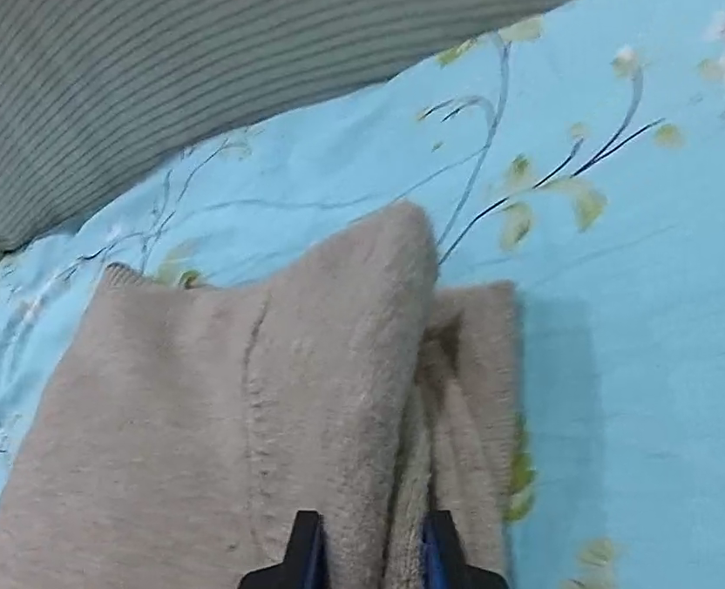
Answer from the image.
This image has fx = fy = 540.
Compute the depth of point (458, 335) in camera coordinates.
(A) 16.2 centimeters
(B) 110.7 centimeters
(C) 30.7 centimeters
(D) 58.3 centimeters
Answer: (A) 16.2 centimeters
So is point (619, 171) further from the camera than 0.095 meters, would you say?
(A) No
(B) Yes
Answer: (B) Yes
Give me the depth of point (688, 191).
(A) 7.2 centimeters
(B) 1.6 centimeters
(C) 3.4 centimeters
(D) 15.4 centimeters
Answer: (D) 15.4 centimeters
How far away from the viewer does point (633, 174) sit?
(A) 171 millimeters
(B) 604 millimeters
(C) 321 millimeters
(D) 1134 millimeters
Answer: (A) 171 millimeters
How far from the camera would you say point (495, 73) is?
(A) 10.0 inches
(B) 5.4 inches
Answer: (A) 10.0 inches
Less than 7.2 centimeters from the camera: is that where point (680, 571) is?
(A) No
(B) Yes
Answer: (A) No
